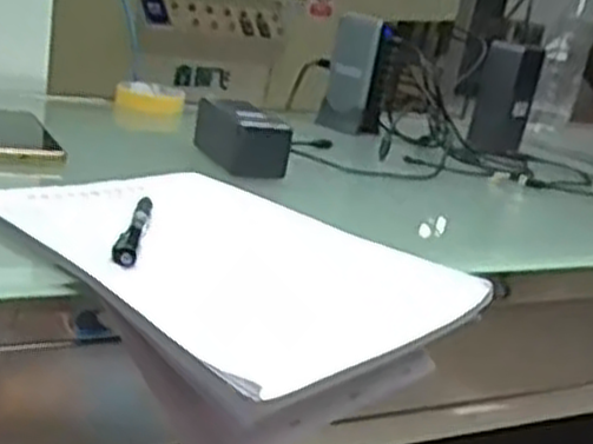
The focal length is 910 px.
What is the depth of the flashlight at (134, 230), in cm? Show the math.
Opposite edges: (144, 196), (121, 266)
Real size ≈ 5.0 cm
Apparent size = √((144 - 121)² + (266 - 196)²) = 74 px
Depth = focal length · real size / apparent size = 910 · 5.0 / 74 = 61.5 cm
